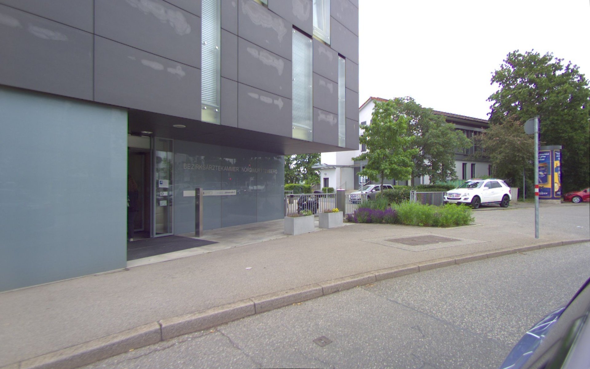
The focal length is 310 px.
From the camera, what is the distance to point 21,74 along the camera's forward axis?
4325mm

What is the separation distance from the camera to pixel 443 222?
1085cm

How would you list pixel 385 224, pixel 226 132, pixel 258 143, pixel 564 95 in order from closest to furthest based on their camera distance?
pixel 226 132 → pixel 258 143 → pixel 385 224 → pixel 564 95

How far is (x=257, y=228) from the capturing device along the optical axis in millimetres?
10173

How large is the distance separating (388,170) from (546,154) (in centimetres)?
1746

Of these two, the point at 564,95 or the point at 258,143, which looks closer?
the point at 258,143

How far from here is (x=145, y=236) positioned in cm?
851

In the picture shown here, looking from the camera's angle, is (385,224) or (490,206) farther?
(490,206)

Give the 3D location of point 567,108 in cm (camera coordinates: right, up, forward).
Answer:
(2609, 663, 2882)

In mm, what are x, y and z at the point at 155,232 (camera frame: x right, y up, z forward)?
(-4185, -1507, 9392)

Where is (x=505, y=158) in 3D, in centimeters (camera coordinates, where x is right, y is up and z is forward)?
(1738, 176, 2477)

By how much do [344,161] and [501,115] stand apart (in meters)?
14.9

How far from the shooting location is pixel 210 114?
6905 mm

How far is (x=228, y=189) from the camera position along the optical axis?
423 inches

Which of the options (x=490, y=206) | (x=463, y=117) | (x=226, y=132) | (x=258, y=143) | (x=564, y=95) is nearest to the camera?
(x=226, y=132)

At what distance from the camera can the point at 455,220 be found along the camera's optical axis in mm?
11468

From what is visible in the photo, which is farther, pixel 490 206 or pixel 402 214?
pixel 490 206

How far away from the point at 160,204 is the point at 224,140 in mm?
2637

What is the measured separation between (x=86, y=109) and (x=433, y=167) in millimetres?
22683

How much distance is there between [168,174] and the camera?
903 cm

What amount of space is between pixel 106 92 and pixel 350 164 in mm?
29665

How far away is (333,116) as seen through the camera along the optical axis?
1038 centimetres

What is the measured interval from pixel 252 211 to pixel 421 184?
17558 mm
